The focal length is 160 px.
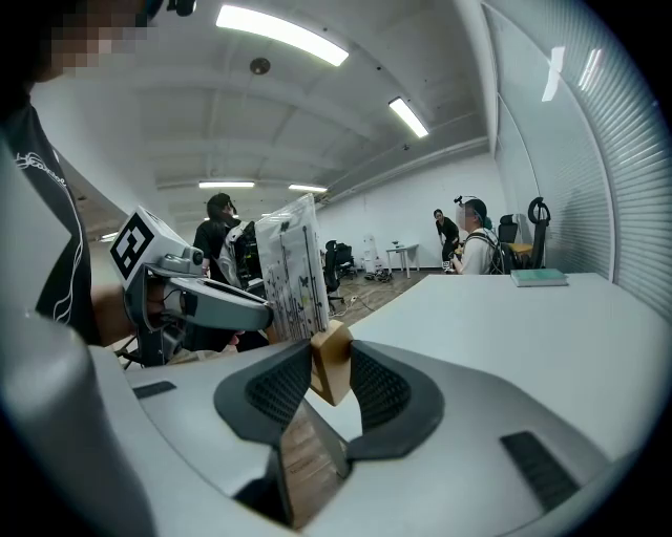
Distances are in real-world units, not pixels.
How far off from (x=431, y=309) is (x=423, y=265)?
4.230 meters

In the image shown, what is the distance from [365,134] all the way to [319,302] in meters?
4.731

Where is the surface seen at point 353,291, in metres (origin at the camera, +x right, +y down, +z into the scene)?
(0.465, 0.618, 3.748)

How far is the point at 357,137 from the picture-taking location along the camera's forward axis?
11.314 ft

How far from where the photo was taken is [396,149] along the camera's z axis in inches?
127.00

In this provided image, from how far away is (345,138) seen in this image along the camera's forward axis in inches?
135.97

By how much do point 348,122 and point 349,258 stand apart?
408.1 centimetres

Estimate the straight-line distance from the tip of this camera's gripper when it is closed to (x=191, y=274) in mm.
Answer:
178

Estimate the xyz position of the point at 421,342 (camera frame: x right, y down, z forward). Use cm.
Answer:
(22.6, 19.9, 35.4)

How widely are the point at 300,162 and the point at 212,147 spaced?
2.381 m

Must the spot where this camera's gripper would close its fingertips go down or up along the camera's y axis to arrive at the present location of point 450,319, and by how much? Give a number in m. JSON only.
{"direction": "down", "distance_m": 0.116}

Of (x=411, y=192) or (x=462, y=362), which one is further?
(x=411, y=192)

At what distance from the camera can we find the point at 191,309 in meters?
0.110

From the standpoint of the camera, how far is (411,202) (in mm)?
4079

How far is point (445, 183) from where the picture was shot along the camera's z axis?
326.0cm

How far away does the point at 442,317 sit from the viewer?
44.1cm

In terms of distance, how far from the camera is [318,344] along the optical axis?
0.099 metres

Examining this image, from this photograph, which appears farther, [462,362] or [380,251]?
[380,251]

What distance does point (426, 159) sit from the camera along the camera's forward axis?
122.05 inches

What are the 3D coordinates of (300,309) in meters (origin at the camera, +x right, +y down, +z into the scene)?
(-0.024, 0.033, 0.113)

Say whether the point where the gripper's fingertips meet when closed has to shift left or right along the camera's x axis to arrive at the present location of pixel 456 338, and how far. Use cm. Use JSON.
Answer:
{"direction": "right", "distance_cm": 32.0}

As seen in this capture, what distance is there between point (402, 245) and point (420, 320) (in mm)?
4050

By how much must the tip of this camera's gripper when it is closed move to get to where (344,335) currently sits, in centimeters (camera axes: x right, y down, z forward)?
(1.5, -0.3, 0.1)

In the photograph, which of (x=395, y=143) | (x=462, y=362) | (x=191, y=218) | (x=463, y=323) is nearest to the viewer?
(x=462, y=362)

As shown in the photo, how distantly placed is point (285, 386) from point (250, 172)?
17.575ft

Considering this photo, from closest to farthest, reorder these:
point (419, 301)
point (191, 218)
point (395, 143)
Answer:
point (419, 301) → point (395, 143) → point (191, 218)

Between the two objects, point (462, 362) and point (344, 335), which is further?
point (462, 362)
